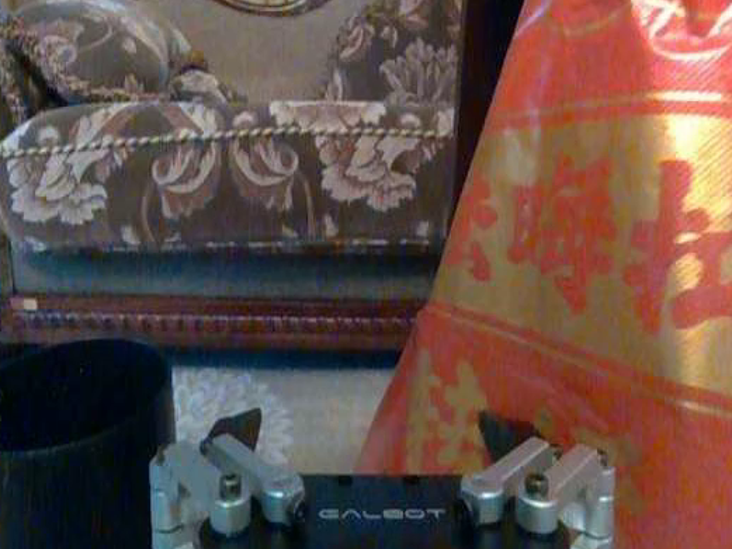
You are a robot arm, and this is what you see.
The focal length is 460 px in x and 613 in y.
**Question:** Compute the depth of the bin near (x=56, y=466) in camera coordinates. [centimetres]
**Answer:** About 42.6 cm.

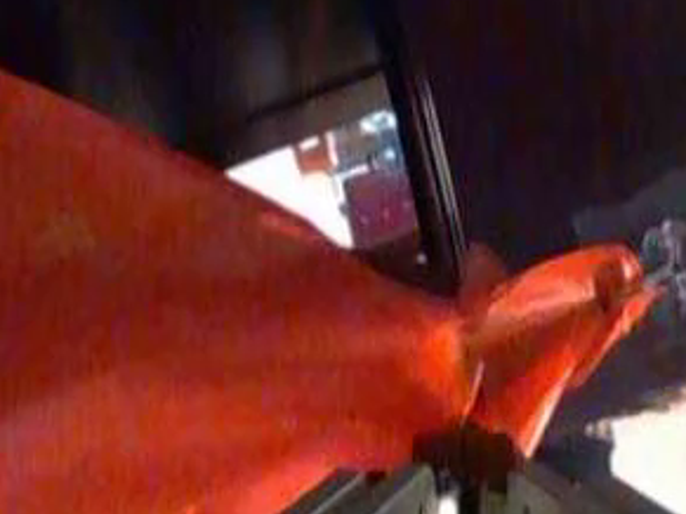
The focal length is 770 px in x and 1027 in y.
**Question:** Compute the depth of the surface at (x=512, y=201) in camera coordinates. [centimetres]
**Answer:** About 27.0 cm.

